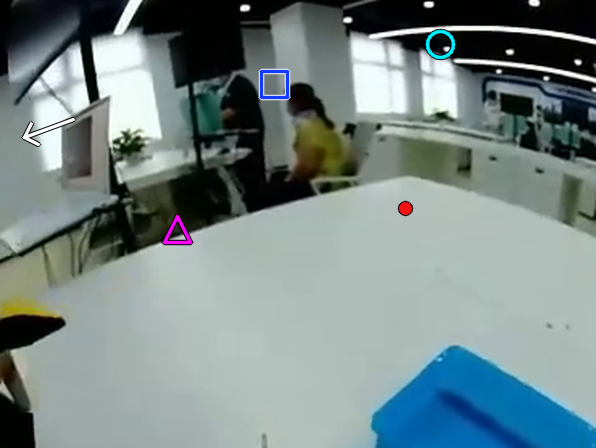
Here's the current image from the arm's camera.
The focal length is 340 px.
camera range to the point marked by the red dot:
0.8 m
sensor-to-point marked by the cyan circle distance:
5.5 m
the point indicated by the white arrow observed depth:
3.1 m
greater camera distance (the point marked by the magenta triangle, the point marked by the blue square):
the point marked by the blue square
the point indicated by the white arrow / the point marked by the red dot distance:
4.3 m
